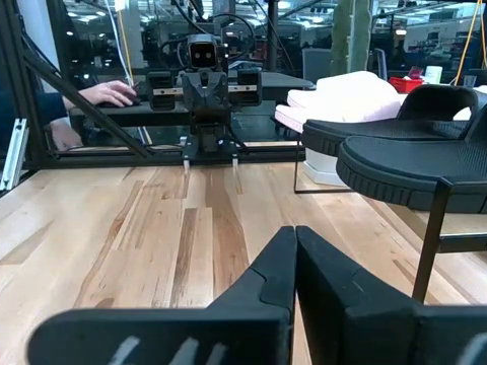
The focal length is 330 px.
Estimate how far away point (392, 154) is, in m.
0.234
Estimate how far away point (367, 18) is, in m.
0.564
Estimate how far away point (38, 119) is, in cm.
66.6
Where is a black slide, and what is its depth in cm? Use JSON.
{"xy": [421, 123], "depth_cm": 33.3}
